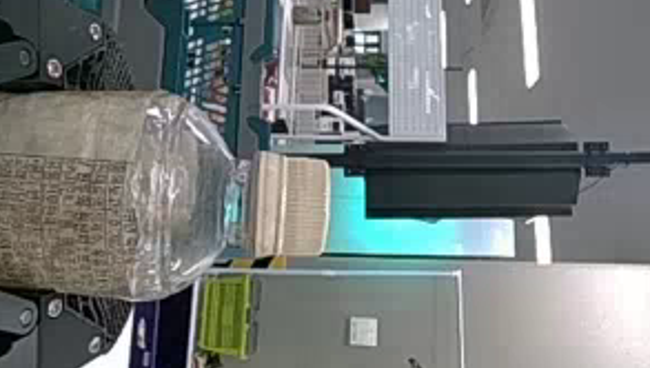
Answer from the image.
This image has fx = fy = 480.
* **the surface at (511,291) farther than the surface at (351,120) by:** 0.67 m
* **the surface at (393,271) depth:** 2.11 m
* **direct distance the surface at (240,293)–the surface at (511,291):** 1.21 m
